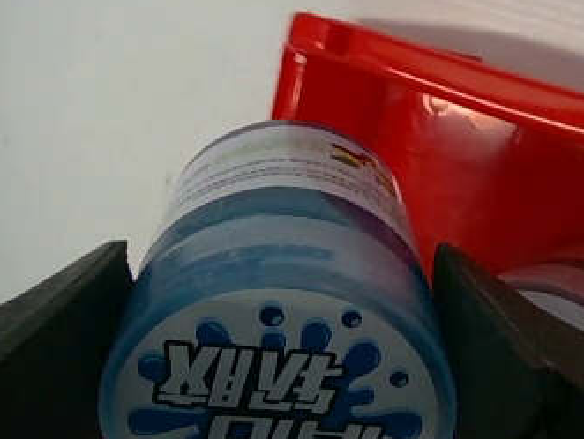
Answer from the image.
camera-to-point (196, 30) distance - 12.2in.
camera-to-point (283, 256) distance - 4.1in.
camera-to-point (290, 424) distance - 4.4in.
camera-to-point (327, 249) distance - 4.2in.
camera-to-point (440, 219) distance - 9.6in.
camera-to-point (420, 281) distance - 4.8in.
